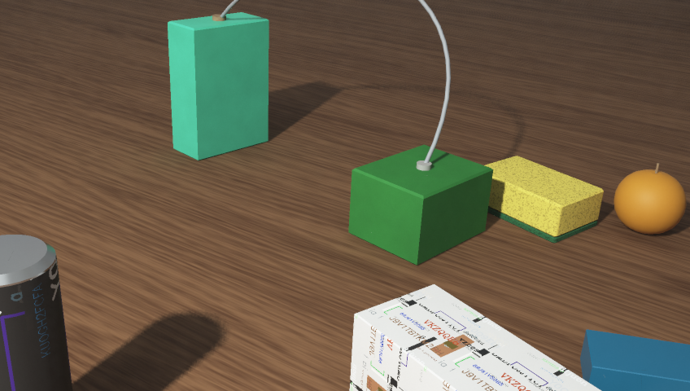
Which object lies further away from the lens, the spot at pixel 311,98 or the sponge at 543,199?
=> spot at pixel 311,98
depth from camera for the spot at pixel 382,5
(Unit: inches) Just the number.
=> 75.3
Please report the distance between the lens and the spot at pixel 565,179. (Unit: inches) Just the number.
=> 30.7
Which one is farther, camera-wise: the spot at pixel 212,199 or the spot at pixel 10,311?
=> spot at pixel 212,199
Of the two, the spot at pixel 522,191 and the spot at pixel 32,282, which one is farther back?
=> spot at pixel 522,191
How distant is the spot at pixel 32,282 from the sponge at 543,199, in inches? Just the number.
=> 19.6
